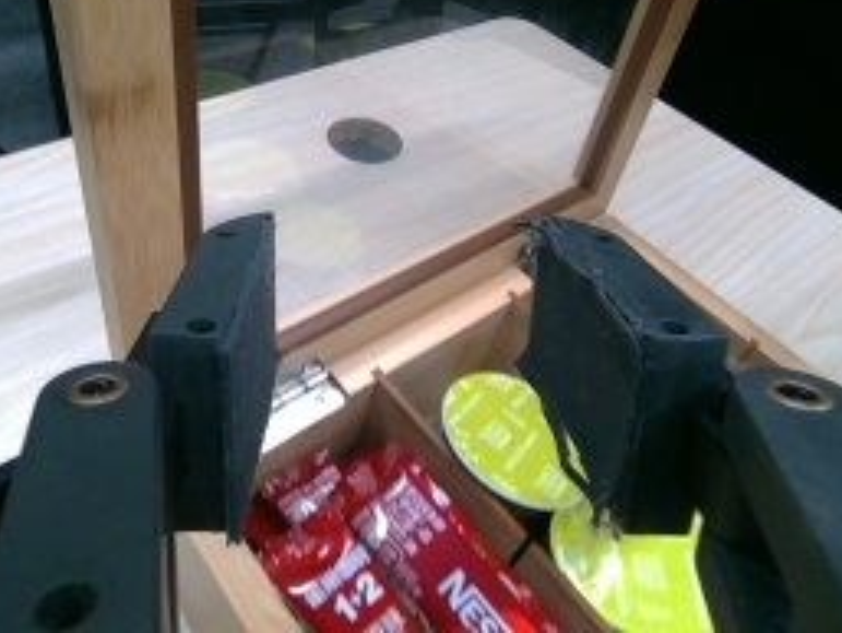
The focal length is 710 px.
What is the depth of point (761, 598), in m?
0.062
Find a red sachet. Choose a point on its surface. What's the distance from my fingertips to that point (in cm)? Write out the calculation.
Where the fingertips would meet: pixel (407, 286), depth ≈ 11.4 cm
Red sachet: pixel (470, 592), depth ≈ 18.9 cm
Ahead = object depth - fingertip depth = 18.9 - 11.4 = 7.5 cm
Right of the fingertips ≈ 2.3 cm
Down from the fingertips ≈ 8.6 cm
Distance = sqrt(ahead^2 + right^2 + down^2) = sqrt(7.5^2 + 2.3^2 + 8.6^2) = 11.6 cm
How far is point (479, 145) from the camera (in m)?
0.254
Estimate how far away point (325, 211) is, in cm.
21.8
